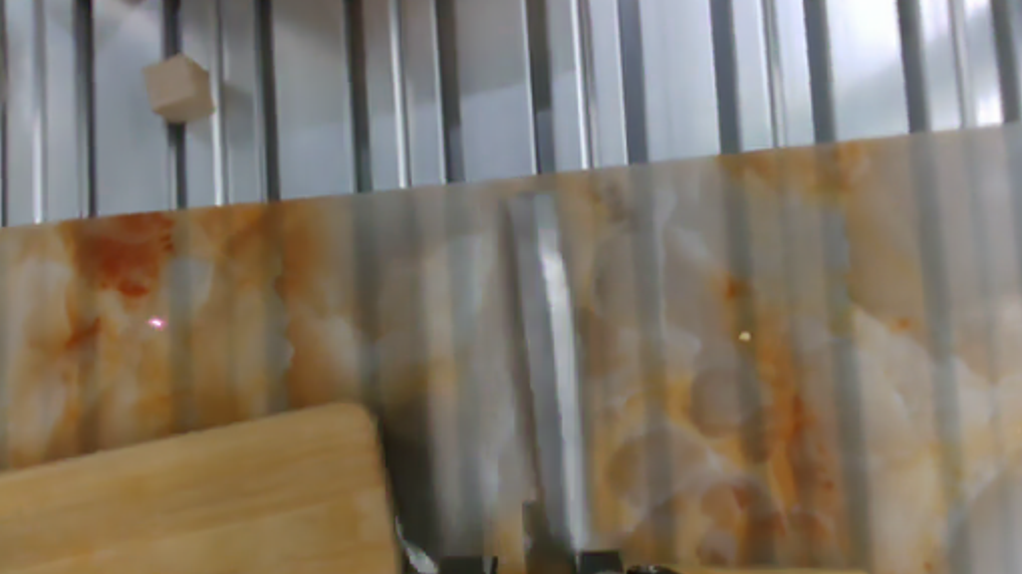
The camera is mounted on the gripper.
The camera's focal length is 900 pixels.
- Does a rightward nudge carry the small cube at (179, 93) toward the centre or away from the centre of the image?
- Toward the centre
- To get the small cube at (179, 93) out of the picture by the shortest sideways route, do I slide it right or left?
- Left
